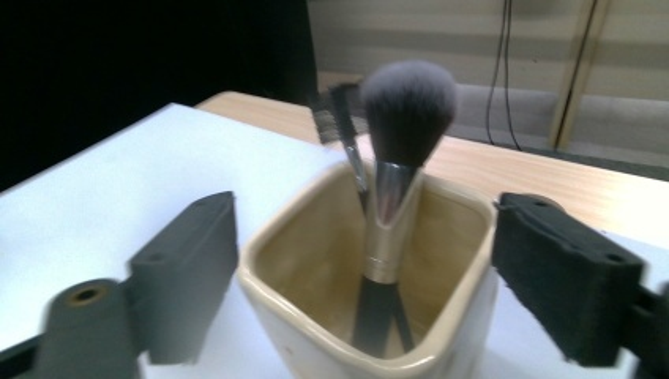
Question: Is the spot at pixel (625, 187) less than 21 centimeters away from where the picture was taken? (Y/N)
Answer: N

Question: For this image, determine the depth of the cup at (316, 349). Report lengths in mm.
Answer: 105 millimeters

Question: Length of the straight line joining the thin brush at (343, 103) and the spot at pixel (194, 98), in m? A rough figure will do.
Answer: 1.20 meters

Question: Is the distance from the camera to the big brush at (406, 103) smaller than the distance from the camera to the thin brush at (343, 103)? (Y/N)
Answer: Y

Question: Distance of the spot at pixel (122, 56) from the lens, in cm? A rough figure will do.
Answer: 98 centimeters

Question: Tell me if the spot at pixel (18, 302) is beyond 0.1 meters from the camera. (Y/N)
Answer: Y

